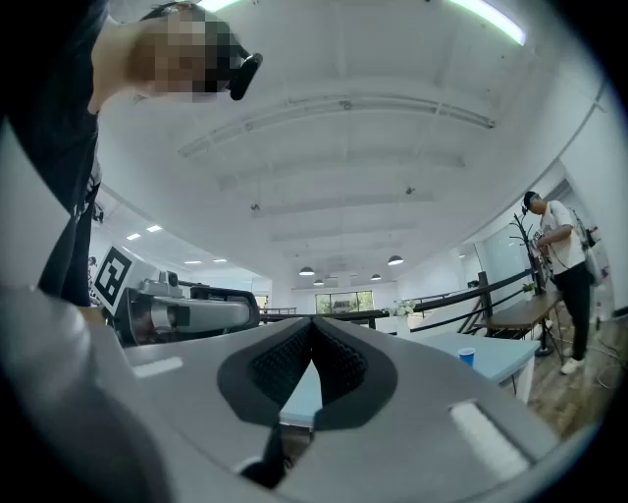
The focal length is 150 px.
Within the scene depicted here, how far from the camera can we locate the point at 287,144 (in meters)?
2.282

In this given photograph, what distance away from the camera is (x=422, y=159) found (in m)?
2.461

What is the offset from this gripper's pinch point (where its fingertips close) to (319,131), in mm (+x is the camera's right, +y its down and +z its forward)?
(52, -1889, 1982)

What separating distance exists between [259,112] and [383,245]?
596.4 centimetres

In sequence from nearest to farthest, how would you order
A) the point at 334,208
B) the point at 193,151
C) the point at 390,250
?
the point at 193,151
the point at 334,208
the point at 390,250

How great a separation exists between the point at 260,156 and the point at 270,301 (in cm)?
521.8

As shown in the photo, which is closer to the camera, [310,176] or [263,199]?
[310,176]

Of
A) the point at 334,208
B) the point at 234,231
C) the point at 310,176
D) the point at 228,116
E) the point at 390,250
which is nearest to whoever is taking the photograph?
the point at 228,116

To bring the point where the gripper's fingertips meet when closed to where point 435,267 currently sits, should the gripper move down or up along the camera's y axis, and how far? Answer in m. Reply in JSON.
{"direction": "down", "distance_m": 0.784}

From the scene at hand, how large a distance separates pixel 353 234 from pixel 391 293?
3785mm

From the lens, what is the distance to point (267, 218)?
14.224ft

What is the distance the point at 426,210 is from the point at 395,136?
3082mm

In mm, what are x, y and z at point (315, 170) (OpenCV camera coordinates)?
(-24, -1444, 2770)

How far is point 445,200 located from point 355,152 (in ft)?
9.654

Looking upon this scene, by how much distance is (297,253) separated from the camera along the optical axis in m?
6.295

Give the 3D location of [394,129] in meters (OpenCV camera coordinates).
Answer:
(1.353, -1.963, 1.997)

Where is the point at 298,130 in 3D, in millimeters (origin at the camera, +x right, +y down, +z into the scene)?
(-289, -1822, 2040)

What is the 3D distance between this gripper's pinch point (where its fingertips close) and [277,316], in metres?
1.440

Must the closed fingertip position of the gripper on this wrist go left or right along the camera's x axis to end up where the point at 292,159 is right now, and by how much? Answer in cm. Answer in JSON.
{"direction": "left", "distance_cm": 45.2}

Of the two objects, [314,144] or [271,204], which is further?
[271,204]

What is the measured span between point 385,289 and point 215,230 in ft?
23.648

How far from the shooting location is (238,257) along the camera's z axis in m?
3.890

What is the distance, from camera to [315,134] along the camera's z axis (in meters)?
2.136

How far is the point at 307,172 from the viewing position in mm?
2825

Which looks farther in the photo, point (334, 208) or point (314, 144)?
point (334, 208)

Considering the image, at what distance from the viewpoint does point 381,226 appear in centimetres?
498.0

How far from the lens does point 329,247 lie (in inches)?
235.20
